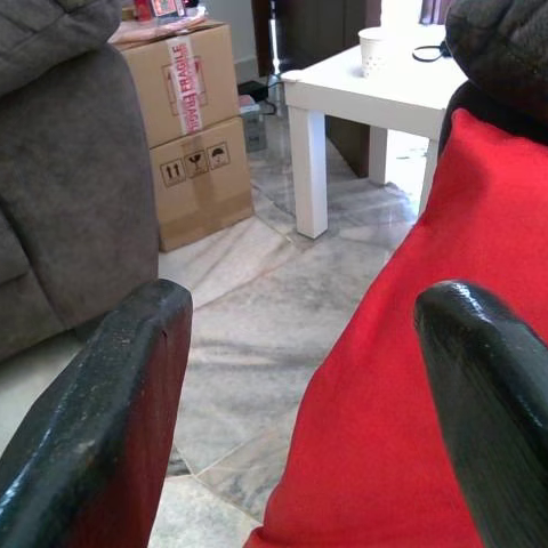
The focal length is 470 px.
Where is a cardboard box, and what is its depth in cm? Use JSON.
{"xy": [203, 196], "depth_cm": 96.7}
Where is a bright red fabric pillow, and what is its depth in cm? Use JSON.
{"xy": [525, 219], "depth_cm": 26.5}
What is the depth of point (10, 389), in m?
0.74
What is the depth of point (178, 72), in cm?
82.4
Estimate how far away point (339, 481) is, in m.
0.32
